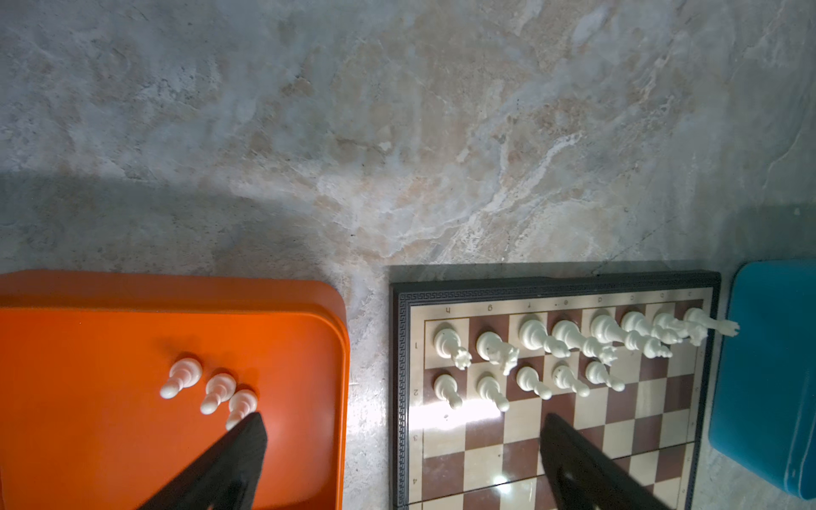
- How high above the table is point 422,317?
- 1.6cm
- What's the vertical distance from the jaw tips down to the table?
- 10.6cm
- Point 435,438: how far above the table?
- 1.7cm
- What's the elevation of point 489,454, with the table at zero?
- 1.6cm
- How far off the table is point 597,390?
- 1.6cm
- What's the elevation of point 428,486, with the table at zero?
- 1.7cm
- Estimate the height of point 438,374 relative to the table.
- 1.6cm
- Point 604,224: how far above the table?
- 0.0cm
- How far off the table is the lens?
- 19.0cm
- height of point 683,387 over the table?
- 1.5cm
